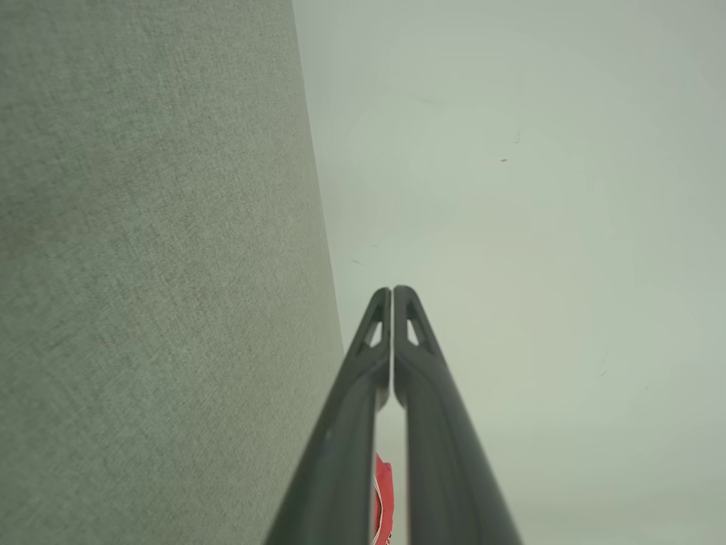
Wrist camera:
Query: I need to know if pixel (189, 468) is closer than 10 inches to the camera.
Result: Yes.
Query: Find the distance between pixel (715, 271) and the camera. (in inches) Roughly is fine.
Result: 22 inches.
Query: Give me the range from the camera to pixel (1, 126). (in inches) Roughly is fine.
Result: 4 inches.
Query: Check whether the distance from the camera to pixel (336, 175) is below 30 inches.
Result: Yes.
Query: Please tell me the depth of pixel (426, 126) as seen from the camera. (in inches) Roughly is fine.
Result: 21 inches.
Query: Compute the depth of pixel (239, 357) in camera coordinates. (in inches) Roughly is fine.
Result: 9 inches.
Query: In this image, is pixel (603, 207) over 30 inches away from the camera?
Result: No.
